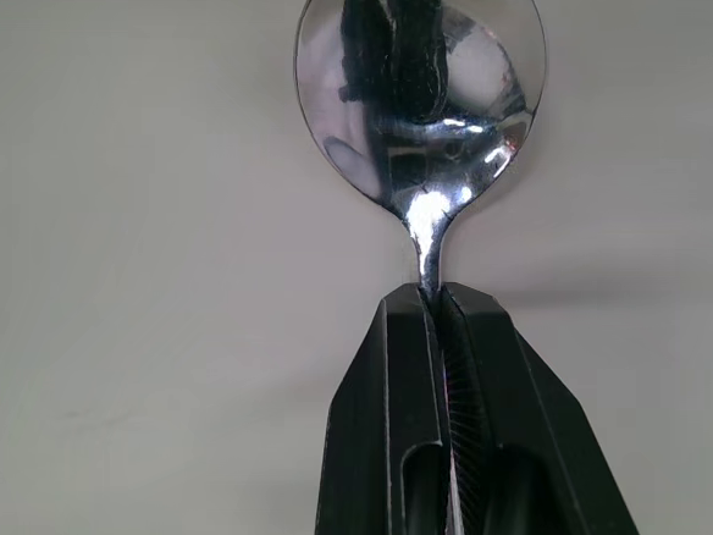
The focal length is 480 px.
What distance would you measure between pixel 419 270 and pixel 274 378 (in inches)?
1.56

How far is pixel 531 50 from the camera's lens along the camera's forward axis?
96mm

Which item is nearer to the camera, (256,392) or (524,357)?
(524,357)

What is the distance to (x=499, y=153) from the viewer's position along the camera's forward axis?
3.83 inches

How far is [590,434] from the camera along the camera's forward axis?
0.062m

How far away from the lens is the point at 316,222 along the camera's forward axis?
0.346 feet

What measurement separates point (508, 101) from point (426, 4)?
0.025 metres

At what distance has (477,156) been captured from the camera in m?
0.097

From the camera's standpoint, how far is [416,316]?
78 mm

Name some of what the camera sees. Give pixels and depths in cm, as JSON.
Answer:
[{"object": "metal spoon", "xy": [420, 88], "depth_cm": 9.3}]

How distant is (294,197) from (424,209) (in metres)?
0.028

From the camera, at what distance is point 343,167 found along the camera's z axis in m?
0.097

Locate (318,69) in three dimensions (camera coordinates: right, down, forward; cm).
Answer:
(-0.8, -3.9, 9.5)

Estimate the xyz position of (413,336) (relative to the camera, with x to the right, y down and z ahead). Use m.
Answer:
(0.009, 0.010, 0.073)

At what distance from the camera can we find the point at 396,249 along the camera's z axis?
0.107m
